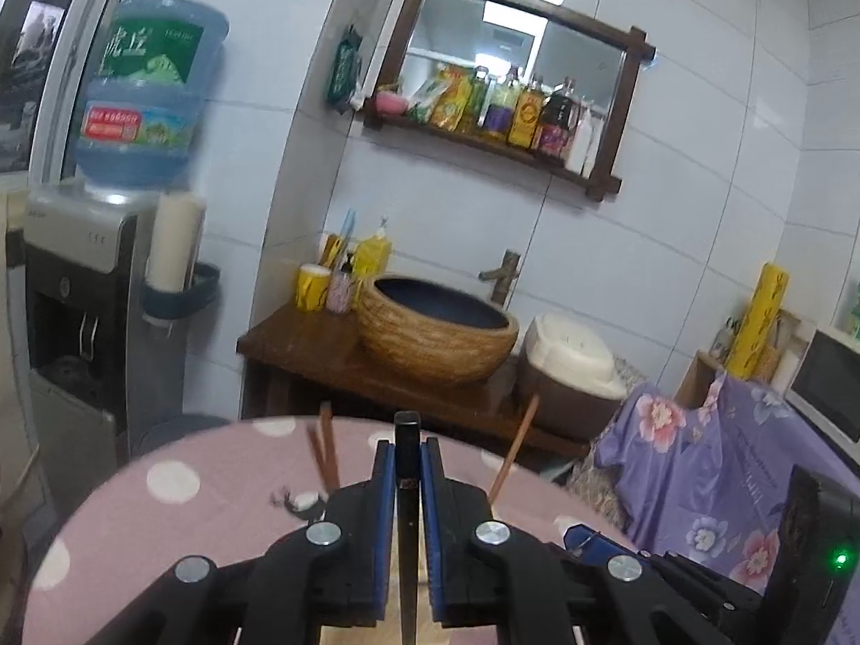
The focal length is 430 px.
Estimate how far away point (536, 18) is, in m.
0.947
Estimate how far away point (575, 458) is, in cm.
87.2
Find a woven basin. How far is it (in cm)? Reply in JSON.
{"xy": [435, 332], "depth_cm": 84.1}
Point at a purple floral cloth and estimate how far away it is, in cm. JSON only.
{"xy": [702, 489], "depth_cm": 85.2}
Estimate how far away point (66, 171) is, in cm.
68.7
